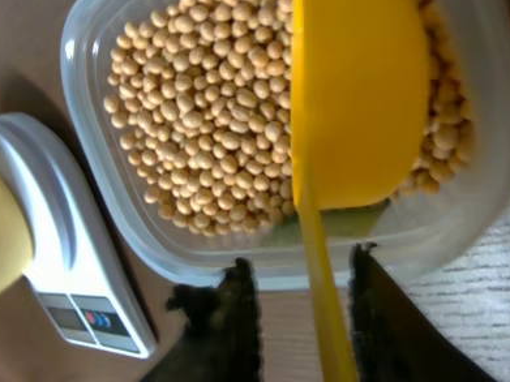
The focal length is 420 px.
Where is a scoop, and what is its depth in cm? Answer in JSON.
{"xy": [361, 60], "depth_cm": 10.0}
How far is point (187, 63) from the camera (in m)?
0.17
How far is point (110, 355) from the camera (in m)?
0.41
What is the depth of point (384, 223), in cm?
13.0
